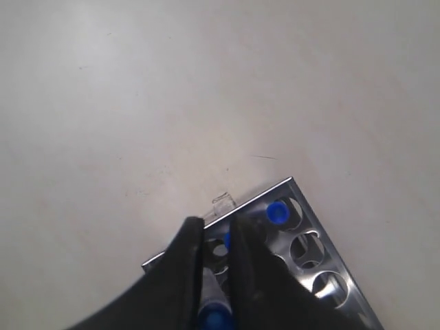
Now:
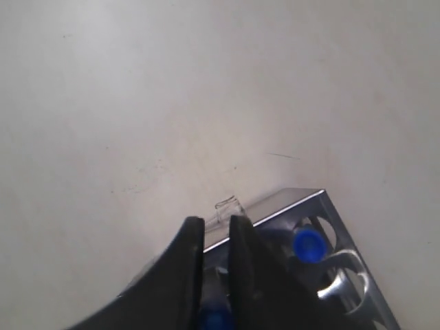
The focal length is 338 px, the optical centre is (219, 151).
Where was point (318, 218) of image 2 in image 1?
[290, 198]
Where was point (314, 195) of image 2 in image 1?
[284, 182]
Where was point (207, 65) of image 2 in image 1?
[199, 86]
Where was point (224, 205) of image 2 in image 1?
[219, 200]
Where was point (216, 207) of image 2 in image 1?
[213, 202]
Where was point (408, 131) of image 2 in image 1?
[366, 131]
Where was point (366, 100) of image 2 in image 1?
[331, 108]
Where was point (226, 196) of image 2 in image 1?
[221, 193]
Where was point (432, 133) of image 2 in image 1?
[386, 132]
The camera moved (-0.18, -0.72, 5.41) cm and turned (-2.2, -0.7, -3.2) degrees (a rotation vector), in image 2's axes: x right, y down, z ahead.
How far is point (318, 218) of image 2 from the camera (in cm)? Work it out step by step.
Same point in image 1: (290, 198)
Lens distortion: small
Without the rotation = (290, 198) rotated by (2.2, 0.7, 3.2) degrees = (292, 189)
Disparity in y = 189 - 218 = -29 px
Pixels from centre = 189 - 151 = 38 px
Depth = (focal length * move down - pixels from centre * move ahead) / disparity = (338 * (-0.72) - 38 * 5.41) / (-29) = (-243.36 - 205.58) / (-29) = -448.94 / (-29) = 15.5 cm
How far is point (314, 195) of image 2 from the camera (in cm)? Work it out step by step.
Same point in image 1: (284, 182)
Lens distortion: small
Without the rotation = (284, 182) rotated by (2.2, 0.7, 3.2) degrees = (287, 173)
Disparity in x = 287 - 314 = -27 px
Pixels from centre = 287 - 219 = 68 px
Depth = (focal length * move right - pixels from centre * move ahead) / disparity = (338 * (-0.18) - 68 * 5.41) / (-27) = (-60.84 - 367.88) / (-27) = -428.72 / (-27) = 15.9 cm
